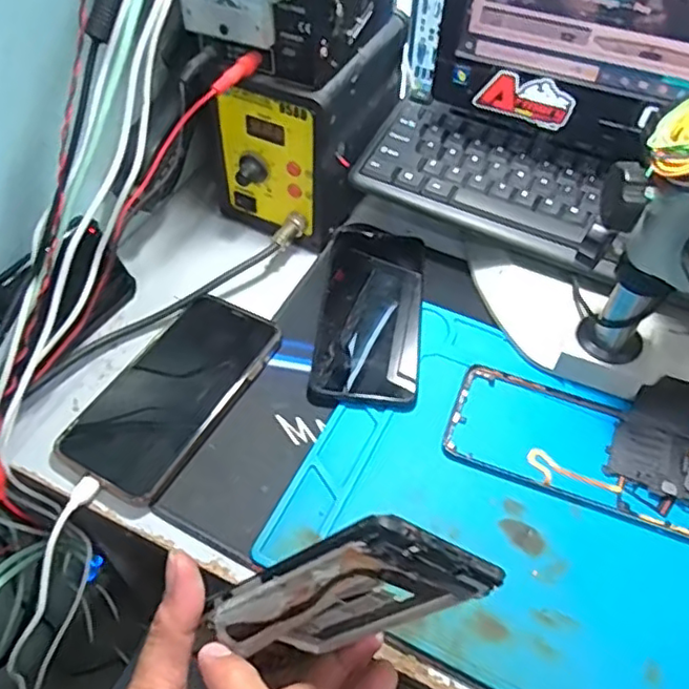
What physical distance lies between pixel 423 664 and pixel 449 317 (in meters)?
0.241

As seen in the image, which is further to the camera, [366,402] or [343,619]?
[366,402]

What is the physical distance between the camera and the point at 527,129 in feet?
1.749

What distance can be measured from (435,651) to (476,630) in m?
0.026

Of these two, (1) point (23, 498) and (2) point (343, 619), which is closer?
(2) point (343, 619)

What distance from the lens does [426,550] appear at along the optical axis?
0.231 m

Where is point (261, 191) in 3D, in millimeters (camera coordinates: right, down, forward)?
(-67, -123, 512)

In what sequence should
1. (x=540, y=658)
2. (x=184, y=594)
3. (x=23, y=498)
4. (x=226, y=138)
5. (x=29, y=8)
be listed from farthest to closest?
(x=226, y=138), (x=23, y=498), (x=29, y=8), (x=540, y=658), (x=184, y=594)

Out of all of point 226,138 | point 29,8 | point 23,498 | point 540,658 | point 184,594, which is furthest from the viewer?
point 226,138

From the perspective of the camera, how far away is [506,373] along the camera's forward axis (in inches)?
17.70

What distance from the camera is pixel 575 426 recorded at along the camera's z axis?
0.425m

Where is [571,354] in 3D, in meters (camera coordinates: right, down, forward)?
(0.158, 0.007, 0.441)

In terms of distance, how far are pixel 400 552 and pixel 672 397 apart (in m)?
0.286

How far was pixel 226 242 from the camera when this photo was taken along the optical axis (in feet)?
1.750

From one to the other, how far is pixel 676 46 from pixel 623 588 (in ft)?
1.112

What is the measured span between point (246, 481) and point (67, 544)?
20.6 centimetres

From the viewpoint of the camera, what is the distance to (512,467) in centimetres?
40.8

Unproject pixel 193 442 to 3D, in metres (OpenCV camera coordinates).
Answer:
(-0.098, 0.064, 0.411)

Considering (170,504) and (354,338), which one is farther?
(354,338)

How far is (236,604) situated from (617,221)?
0.898ft

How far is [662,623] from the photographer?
1.152 ft

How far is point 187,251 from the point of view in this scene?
529 millimetres

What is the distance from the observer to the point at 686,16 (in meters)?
0.396
